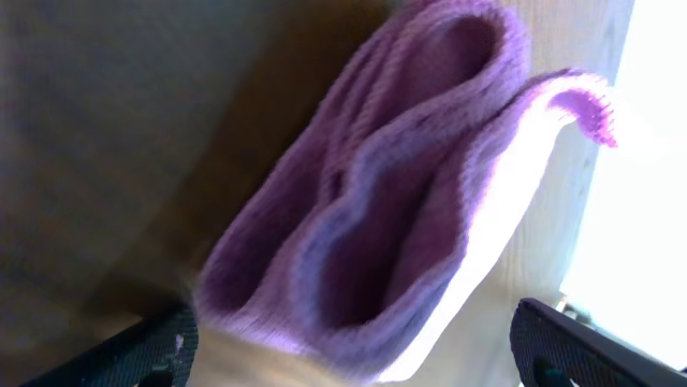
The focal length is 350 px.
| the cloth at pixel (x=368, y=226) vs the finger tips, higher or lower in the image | higher |
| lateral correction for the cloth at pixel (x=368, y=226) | 6 millimetres to the right |
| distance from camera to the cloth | 82 millimetres |
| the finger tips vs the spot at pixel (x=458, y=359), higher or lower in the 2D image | higher |
